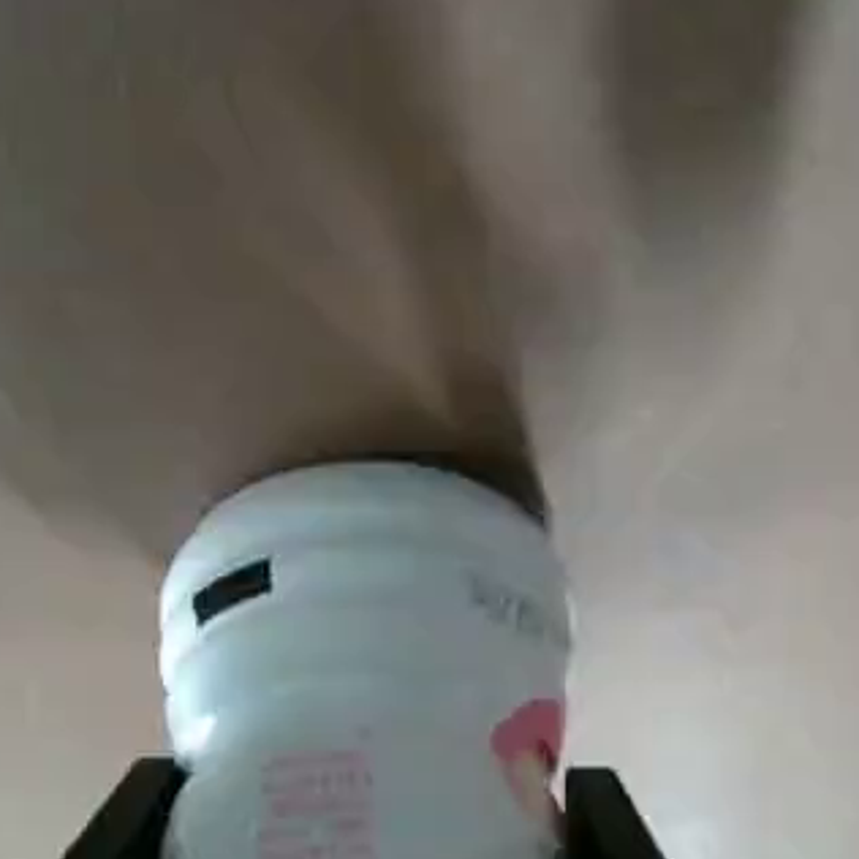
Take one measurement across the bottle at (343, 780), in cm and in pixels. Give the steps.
True size: about 4.2 cm
Opposite edges: (191, 780), (547, 780)
Apparent size = 547 - 191 = 356 px
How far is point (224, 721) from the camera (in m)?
0.127
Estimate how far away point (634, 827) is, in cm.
12.7
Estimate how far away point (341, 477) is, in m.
0.143
